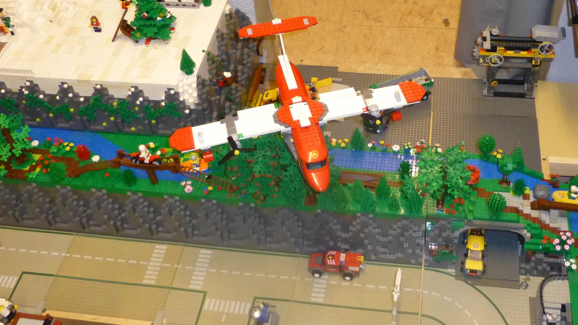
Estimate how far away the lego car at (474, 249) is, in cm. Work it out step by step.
Edges: (475, 228), (472, 276)
Real size: about 9.8 cm
Size in pixels = sqrt((475 - 472)^2 + (276 - 228)^2) = 48 px
Focal length: about 630 px
Depth = focal length * real size / size in pixels = 630 * 9.8 / 48 = 128.6 cm
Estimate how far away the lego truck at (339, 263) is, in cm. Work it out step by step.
Edges: (308, 262), (364, 267)
Real size: about 11.6 cm
Size in pixels = sqrt((364 - 308)^2 + (267 - 262)^2) = 56 px
Depth = focal length * real size / size in pixels = 630 * 11.6 / 56 = 130.5 cm
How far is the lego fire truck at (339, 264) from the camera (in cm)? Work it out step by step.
Edges: (308, 263), (364, 268)
Real size: about 11.6 cm
Size in pixels = sqrt((364 - 308)^2 + (268 - 263)^2) = 56 px
Depth = focal length * real size / size in pixels = 630 * 11.6 / 56 = 130.5 cm
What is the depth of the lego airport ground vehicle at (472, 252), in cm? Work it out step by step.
Edges: (475, 228), (472, 276)
Real size: about 9.8 cm
Size in pixels = sqrt((475 - 472)^2 + (276 - 228)^2) = 48 px
Depth = focal length * real size / size in pixels = 630 * 9.8 / 48 = 128.6 cm
